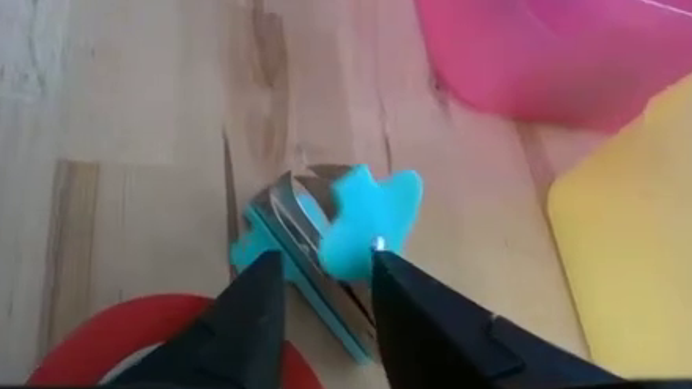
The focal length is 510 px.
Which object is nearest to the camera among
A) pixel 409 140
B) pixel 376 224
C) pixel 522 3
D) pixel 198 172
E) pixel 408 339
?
pixel 408 339

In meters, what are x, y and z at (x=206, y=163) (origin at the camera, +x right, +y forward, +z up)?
(-0.039, 0.138, 0.009)

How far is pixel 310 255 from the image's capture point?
0.119m

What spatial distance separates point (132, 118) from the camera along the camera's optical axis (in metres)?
0.132

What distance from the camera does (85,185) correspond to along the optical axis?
119 mm

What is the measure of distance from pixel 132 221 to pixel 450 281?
0.096 meters

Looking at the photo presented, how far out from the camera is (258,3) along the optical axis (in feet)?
0.559

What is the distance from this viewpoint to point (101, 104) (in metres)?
0.129

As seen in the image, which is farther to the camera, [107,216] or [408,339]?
[107,216]

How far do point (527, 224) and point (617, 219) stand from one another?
0.093ft

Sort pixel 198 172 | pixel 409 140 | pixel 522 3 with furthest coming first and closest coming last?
pixel 409 140 → pixel 522 3 → pixel 198 172

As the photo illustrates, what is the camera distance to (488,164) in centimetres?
19.2

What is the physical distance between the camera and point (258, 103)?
0.154 meters

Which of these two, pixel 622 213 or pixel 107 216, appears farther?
pixel 622 213

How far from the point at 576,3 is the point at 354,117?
70mm

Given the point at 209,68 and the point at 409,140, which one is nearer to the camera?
the point at 209,68

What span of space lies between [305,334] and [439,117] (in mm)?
97

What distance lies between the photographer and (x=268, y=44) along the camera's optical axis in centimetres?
16.5

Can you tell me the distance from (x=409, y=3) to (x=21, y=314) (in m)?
0.175

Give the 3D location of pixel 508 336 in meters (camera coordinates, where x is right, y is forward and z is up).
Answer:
(0.022, 0.074, -0.020)

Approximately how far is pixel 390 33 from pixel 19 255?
0.481ft

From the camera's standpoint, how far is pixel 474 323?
77mm

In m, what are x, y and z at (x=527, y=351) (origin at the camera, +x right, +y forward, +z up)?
(0.024, 0.070, -0.021)
